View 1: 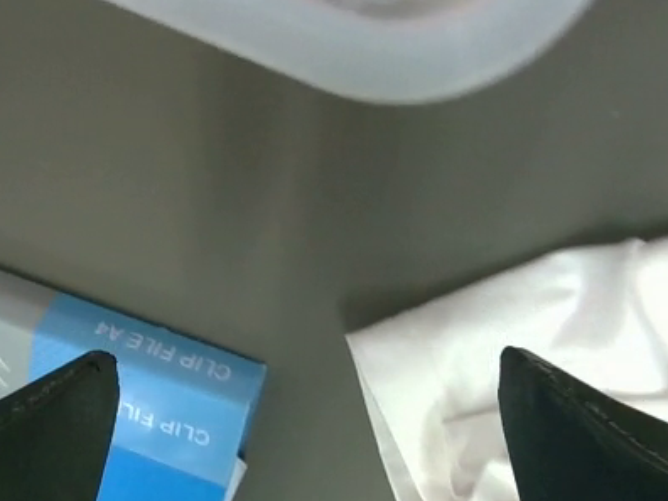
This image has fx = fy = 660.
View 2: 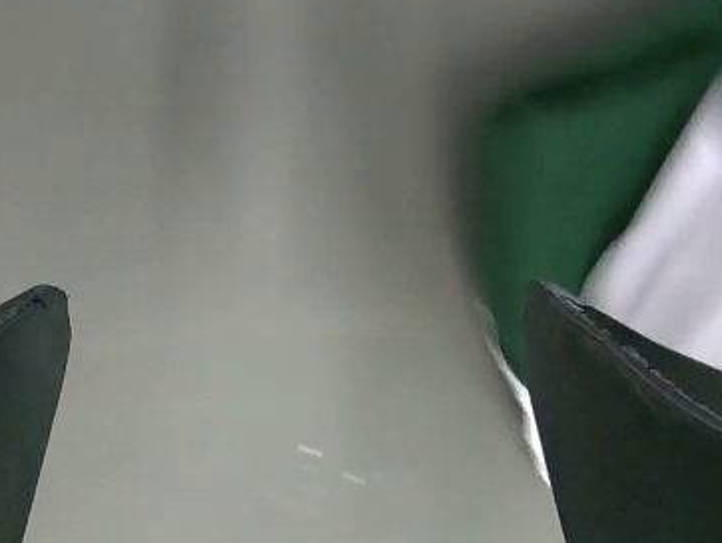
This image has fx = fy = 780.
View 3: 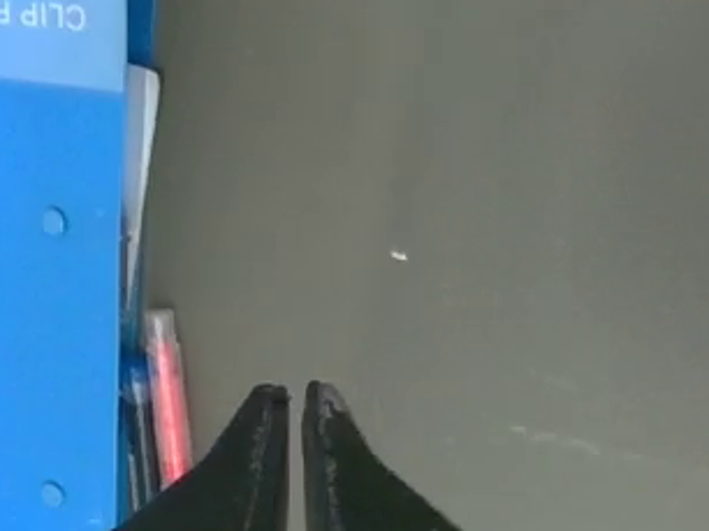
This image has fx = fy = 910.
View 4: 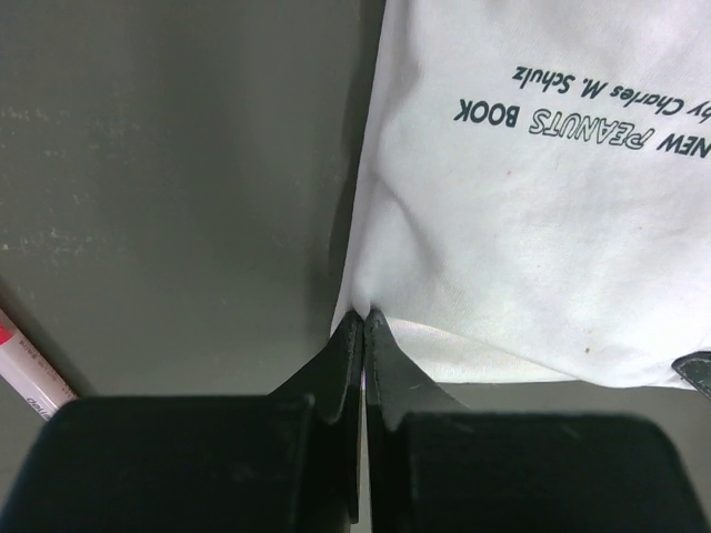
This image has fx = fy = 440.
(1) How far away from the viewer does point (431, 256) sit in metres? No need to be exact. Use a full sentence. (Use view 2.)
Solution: The z-distance from the camera to point (431, 256) is 0.26 m.
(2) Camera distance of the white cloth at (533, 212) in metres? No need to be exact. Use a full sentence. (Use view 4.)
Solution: The distance between the lens and the white cloth at (533, 212) is 0.13 m.
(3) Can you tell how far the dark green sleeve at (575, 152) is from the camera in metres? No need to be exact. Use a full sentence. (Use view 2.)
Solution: The z-distance from the camera to the dark green sleeve at (575, 152) is 0.24 m.
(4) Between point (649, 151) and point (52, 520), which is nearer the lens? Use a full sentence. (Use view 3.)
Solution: In the depth comparison of point (52, 520) and point (649, 151), the closer one is point (649, 151).
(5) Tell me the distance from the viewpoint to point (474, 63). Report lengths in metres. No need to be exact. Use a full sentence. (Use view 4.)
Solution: The camera sees point (474, 63) at a depth of 0.11 m.
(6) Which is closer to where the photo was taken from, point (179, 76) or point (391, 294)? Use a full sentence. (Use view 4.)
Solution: Of point (179, 76) and point (391, 294), nearest the camera position is point (179, 76).
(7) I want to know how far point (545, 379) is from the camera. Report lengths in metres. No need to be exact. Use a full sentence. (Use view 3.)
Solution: Point (545, 379) is at a depth of 0.24 m.
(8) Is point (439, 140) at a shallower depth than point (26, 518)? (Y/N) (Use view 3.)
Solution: Y
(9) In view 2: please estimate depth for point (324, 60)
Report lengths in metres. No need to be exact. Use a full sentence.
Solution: The camera depth at point (324, 60) is 0.23 m.
